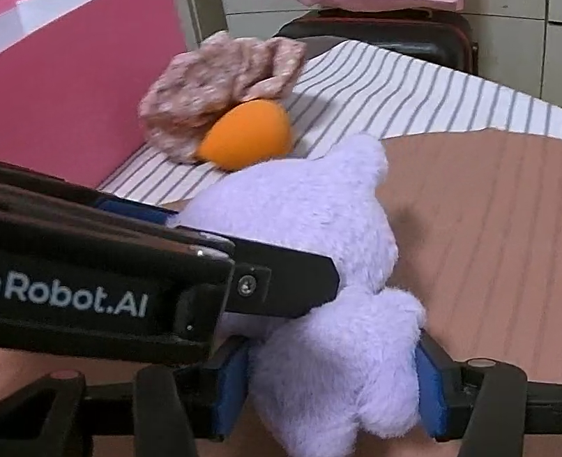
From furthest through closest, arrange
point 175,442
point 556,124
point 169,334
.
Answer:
point 556,124 → point 169,334 → point 175,442

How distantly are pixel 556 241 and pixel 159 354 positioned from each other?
20.4 cm

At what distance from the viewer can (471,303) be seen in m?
0.206

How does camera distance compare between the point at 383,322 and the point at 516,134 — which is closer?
the point at 383,322

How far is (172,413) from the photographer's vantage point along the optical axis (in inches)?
3.18

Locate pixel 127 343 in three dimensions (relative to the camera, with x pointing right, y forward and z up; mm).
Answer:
(-27, 86, -20)

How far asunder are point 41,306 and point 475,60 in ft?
3.052

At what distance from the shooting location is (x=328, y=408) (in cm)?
12.6

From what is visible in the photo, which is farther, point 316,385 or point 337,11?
point 337,11

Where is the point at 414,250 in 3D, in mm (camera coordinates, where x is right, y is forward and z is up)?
(61, 235, -10)

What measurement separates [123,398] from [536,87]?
1058mm

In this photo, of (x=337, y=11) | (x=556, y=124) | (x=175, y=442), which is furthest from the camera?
(x=337, y=11)

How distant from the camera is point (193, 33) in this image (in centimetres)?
131.9

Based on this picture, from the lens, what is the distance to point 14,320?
0.073 metres

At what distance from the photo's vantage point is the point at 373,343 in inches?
5.04

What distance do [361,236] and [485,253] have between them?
104mm

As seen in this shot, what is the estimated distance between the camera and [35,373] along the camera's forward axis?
21.0cm

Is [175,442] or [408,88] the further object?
[408,88]

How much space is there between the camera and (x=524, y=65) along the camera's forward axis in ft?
3.023

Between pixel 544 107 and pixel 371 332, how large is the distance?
10.13 inches

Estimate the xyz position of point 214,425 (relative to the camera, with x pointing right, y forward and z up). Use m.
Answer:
(-0.014, 0.098, -0.039)

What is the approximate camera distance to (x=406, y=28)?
81.2 cm

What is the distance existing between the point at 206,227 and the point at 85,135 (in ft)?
0.606
